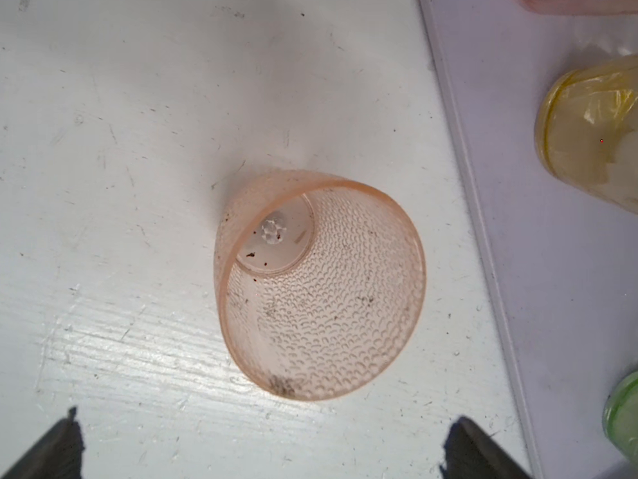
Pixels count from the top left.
- If this photo were flipped left-to-right, on which side would the tray @ (613, 293) appear, right or left?
- left
- In a per-half count of items, which half's total, left or right, does the tray @ (613, 293) not add to?
- left
